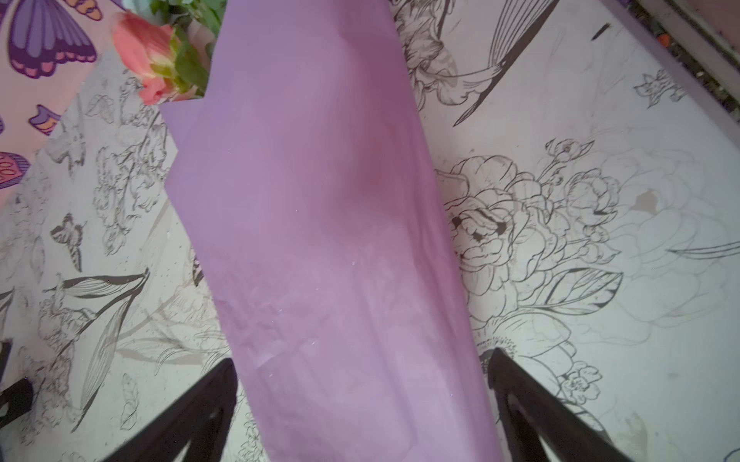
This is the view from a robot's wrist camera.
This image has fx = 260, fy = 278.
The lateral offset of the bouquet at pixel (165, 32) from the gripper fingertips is 19.1cm to the left.
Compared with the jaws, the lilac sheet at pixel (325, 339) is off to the left.
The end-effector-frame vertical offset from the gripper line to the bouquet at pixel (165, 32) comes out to 13.1cm up.
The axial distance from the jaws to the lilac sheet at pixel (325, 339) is 7.3cm.
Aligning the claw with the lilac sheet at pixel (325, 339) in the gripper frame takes 2.6cm to the left and 6.8cm down.
